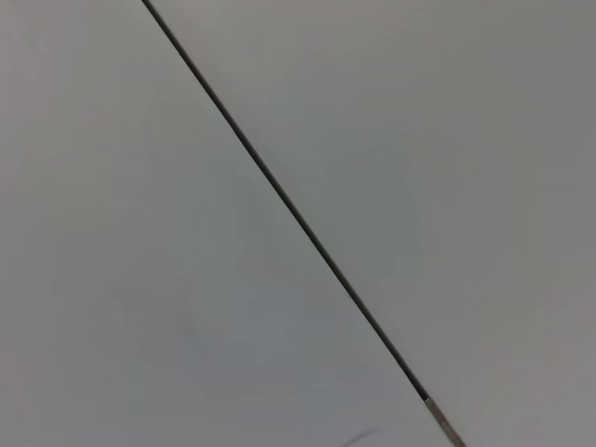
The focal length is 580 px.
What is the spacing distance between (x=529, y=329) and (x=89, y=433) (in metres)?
0.216

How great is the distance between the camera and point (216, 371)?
28.1cm

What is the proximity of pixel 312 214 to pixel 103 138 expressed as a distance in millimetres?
112

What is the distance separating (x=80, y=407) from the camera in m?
0.277

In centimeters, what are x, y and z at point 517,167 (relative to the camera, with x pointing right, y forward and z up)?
(11.3, 30.2, 2.9)

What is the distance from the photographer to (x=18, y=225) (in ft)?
0.949

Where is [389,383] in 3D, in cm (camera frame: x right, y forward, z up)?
(4.4, 28.3, -7.7)

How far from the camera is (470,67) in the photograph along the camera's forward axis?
311mm

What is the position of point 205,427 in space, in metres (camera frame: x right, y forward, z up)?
(-0.043, 0.277, -0.096)

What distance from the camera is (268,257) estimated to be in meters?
0.291

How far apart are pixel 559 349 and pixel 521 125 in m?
0.115

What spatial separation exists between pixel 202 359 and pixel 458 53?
20.6cm

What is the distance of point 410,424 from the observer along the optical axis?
27.9 cm

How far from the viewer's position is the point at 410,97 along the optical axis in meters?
0.307

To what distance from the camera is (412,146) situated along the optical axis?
0.992 ft

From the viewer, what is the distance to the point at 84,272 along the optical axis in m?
0.287

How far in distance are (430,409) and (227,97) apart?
18.5cm

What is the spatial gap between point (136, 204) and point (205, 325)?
2.74 inches
